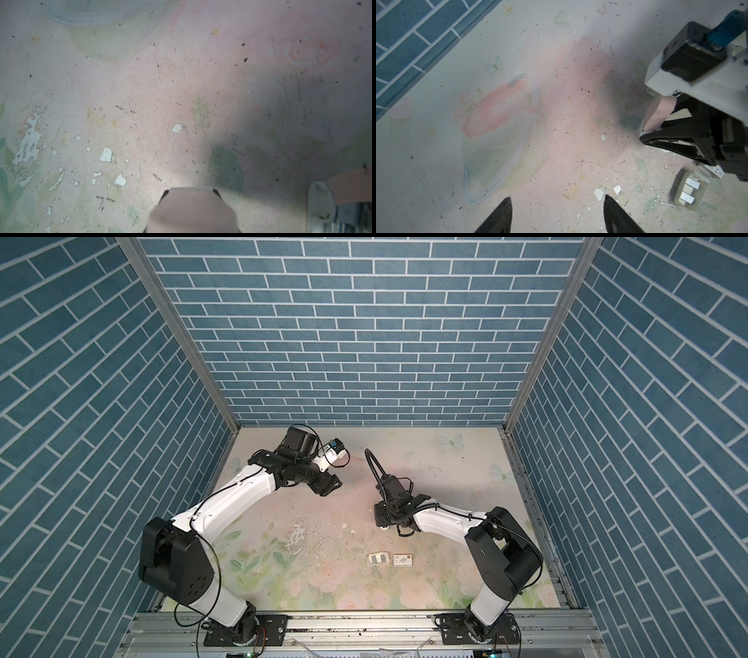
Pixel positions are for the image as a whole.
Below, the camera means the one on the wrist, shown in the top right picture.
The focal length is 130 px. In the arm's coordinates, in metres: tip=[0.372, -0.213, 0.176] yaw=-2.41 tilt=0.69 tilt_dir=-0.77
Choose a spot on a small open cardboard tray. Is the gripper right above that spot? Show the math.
Small open cardboard tray: at (683, 206)
Where the gripper would land: (560, 174)
Offset right in the picture: about 0.222 m
Offset up in the picture: about -0.050 m
Picture right, in the arm's axes = (cos(yaw), sin(yaw)) = (cos(-2.41), sin(-2.41)) = (-0.744, -0.668)
Picture up, in the arm's axes = (-sin(yaw), cos(yaw)) = (0.668, -0.744)
Move = offset right * picture right + offset up * picture up = 0.222 * (-0.744, -0.668) + (-0.050) * (0.668, -0.744) = (-0.199, -0.111) m
Goal = tip + move = (0.372, -0.213) + (-0.199, -0.111) = (0.173, -0.324) m
Length of the move = sqrt((-0.199)^2 + (-0.111)^2) = 0.228 m
Lined up (within 0.02 m)? 0.228 >= 0.02, so no
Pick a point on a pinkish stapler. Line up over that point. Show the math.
Pinkish stapler: at (658, 114)
Where the gripper would land: (560, 174)
Offset right in the picture: about 0.123 m
Offset up in the picture: about 0.077 m
Picture right, in the arm's axes = (cos(yaw), sin(yaw)) = (cos(-2.41), sin(-2.41)) = (-0.744, -0.668)
Picture up, in the arm's axes = (-sin(yaw), cos(yaw)) = (0.668, -0.744)
Move = offset right * picture right + offset up * picture up = 0.123 * (-0.744, -0.668) + 0.077 * (0.668, -0.744) = (-0.040, -0.139) m
Goal = tip + move = (0.372, -0.213) + (-0.040, -0.139) = (0.332, -0.352) m
Length of the move = sqrt((-0.040)^2 + (-0.139)^2) = 0.145 m
Lined up already (within 0.02 m)? 0.145 >= 0.02, so no
